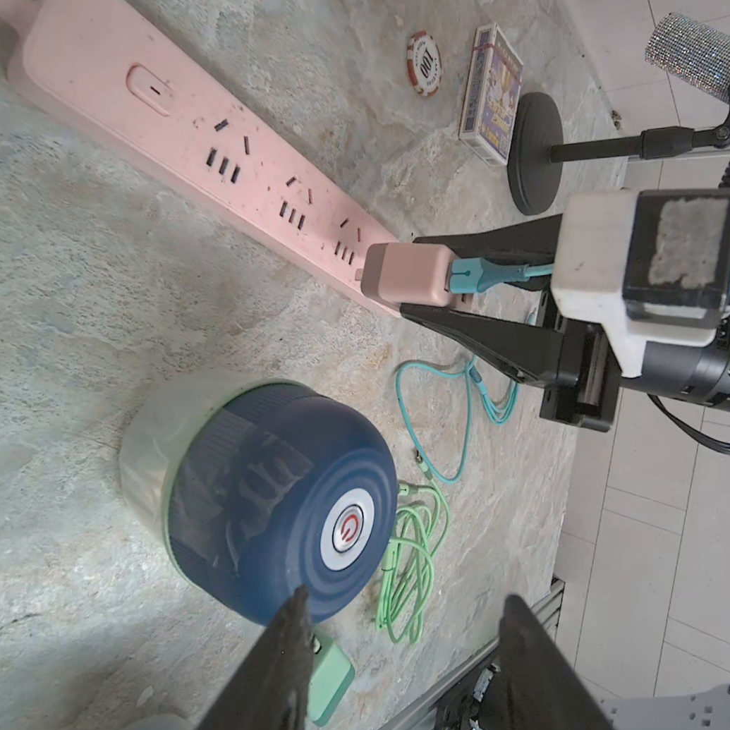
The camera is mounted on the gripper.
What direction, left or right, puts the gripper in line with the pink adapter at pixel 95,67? left
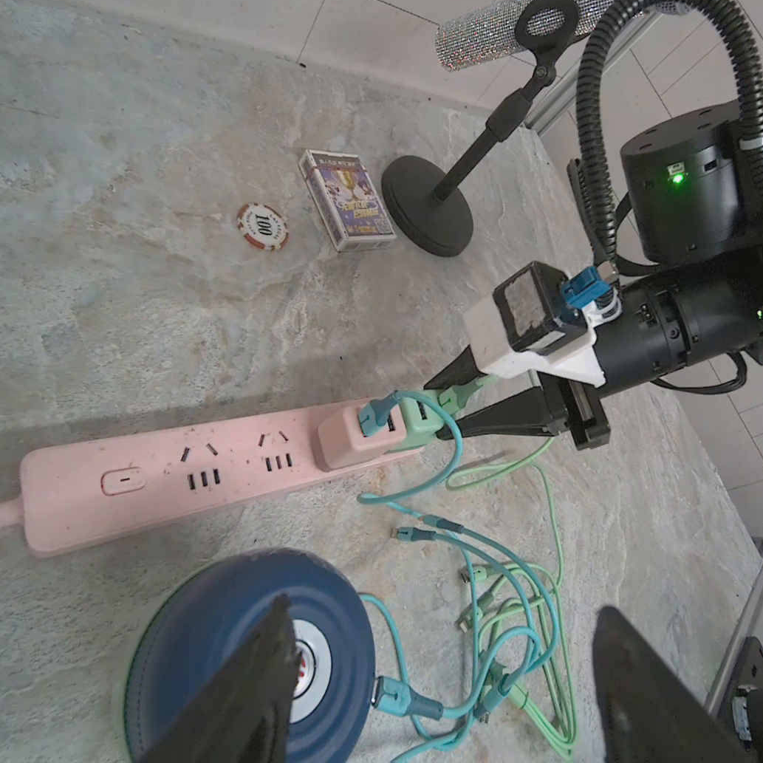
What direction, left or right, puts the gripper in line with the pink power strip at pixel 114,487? left
